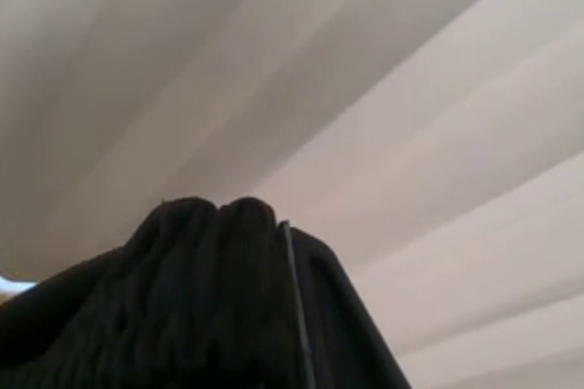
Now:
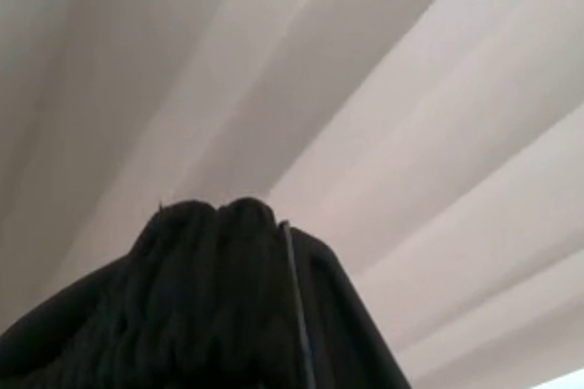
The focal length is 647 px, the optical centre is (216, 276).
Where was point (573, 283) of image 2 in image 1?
[582, 325]
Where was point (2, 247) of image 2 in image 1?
[36, 154]
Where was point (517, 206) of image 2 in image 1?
[546, 224]
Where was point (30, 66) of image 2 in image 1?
out of view
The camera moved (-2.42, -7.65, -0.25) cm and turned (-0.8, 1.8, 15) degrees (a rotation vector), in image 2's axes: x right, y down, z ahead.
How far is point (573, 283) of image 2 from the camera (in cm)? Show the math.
Same point in image 1: (582, 325)
Lens distortion: small
Corrected for the turn = (582, 325) rotated by (0.8, -1.8, -15) degrees = (555, 223)
Parallax in y = 223 − 283 = -60 px
Pixels from centre = 223 − 276 = -53 px
Depth = (focal length × move down − pixels from centre × move ahead) / parallax = (647 × (-7.65) − (-53) × (-0.25)) / (-60) = (-4949.55 − 13.25) / (-60) = -4962.8 / (-60) = 82.7 cm
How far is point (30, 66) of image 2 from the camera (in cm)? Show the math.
Same point in image 1: out of view, so can't triangulate
Depth by eye ≈ 67.5 cm
